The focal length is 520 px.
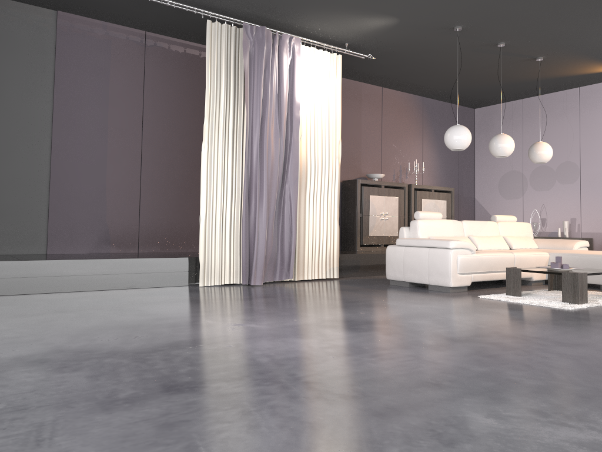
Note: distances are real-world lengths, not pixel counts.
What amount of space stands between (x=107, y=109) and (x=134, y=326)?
3586mm

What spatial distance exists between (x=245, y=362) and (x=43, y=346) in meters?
1.09

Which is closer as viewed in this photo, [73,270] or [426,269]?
[73,270]

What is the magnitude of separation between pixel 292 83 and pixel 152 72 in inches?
69.9

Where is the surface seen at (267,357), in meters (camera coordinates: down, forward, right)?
(0.76, 2.53, -0.16)

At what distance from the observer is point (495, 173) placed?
9.69 metres

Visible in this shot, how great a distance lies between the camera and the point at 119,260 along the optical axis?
5112 mm

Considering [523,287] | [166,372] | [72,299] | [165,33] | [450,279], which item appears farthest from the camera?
[165,33]

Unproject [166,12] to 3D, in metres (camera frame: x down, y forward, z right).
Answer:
(-2.09, 5.79, -1.49)

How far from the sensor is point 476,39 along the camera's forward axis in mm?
6444

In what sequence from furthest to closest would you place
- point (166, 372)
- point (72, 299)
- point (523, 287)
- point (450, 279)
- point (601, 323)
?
1. point (523, 287)
2. point (450, 279)
3. point (72, 299)
4. point (601, 323)
5. point (166, 372)

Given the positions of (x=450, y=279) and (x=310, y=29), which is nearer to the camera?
(x=450, y=279)

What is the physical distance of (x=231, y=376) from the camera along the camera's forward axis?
2.19 metres

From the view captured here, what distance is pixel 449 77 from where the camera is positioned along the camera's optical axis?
26.6 ft

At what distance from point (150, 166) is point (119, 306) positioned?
2.65 m

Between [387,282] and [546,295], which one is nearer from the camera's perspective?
[546,295]

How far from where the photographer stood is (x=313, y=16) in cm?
583

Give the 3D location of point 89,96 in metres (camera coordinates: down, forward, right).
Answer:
(-1.19, 5.97, -2.42)

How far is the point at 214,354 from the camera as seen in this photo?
2565mm

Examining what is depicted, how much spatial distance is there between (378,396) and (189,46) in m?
5.73

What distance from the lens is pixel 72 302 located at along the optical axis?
418cm

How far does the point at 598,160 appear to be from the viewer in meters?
8.20

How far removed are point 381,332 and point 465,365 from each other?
2.61 ft
